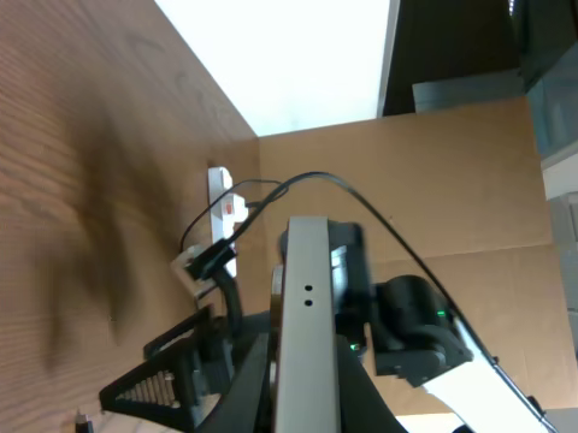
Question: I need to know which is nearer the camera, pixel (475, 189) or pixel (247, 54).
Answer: pixel (247, 54)

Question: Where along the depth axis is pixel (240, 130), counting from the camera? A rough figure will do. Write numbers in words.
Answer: thirty-nine inches

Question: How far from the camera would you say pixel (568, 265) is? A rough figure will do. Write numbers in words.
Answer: one hundred eleven inches

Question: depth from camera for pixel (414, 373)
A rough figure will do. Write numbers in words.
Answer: twelve inches

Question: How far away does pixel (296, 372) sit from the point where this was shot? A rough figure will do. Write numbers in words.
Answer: three inches

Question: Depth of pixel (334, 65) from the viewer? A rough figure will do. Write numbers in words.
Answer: thirty-two inches

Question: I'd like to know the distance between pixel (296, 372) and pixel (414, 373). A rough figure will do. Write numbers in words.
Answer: eleven inches

